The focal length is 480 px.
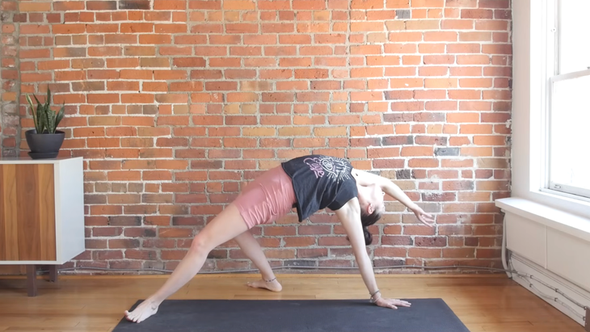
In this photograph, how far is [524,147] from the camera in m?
3.60

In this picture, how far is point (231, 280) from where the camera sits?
3.74 m

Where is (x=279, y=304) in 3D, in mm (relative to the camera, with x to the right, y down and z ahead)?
(-104, 920, 3172)

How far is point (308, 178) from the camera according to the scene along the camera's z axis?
2988 mm

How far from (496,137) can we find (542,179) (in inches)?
18.6

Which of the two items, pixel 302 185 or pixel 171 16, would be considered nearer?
pixel 302 185

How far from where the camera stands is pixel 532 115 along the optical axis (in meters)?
3.50

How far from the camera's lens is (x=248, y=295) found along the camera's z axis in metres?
3.39

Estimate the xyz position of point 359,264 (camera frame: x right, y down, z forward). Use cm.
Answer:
(40, 61, 298)

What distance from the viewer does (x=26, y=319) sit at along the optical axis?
295 cm

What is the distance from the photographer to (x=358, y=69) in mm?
3762

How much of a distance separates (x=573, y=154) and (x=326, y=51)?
1.92 m

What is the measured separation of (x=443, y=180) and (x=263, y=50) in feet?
5.77

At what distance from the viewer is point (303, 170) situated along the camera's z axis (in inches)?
118

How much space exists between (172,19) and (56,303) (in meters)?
2.23

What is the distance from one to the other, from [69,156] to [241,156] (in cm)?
136

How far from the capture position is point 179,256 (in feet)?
12.6

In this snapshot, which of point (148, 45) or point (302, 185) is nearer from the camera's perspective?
point (302, 185)

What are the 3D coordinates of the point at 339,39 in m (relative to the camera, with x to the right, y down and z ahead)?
(0.35, -0.99, 3.76)

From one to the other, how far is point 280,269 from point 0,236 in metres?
2.04
